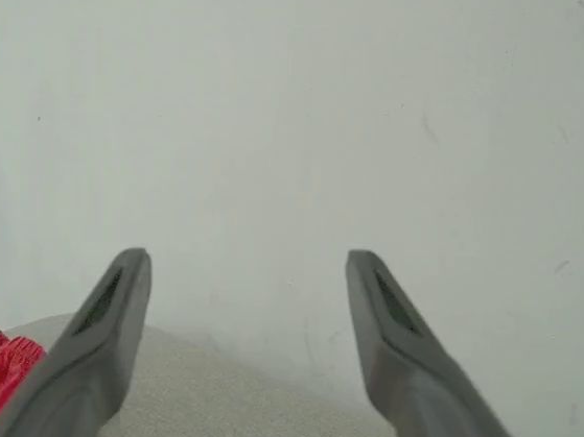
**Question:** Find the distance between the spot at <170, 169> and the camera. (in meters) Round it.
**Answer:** about 0.65 m

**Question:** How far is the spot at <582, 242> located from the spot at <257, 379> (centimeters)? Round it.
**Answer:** about 29 cm

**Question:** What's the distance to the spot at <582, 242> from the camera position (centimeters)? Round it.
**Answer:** about 41 cm

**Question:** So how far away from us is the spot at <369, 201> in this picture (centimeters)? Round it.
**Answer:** about 51 cm

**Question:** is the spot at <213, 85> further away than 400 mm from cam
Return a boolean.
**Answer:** true

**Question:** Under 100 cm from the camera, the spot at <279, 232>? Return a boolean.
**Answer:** true

